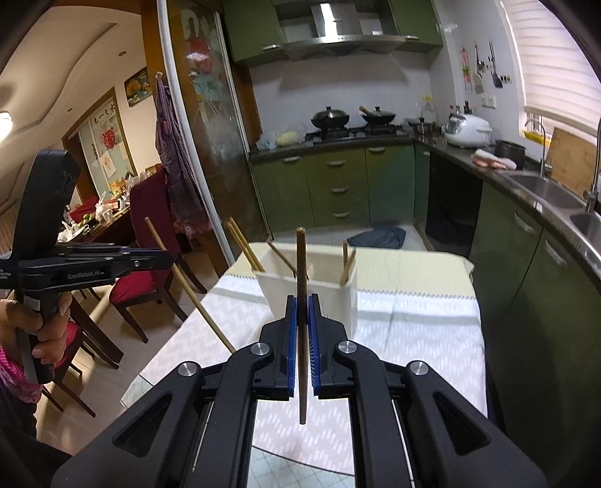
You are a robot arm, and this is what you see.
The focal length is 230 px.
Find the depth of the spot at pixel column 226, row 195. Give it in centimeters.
134.4
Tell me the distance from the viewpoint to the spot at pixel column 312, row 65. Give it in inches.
64.7
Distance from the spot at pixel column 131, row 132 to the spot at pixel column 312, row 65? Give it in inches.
90.1
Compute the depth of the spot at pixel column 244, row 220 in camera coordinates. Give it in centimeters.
157.9
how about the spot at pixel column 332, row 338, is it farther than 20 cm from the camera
No
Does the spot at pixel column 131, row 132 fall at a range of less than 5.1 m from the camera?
Yes
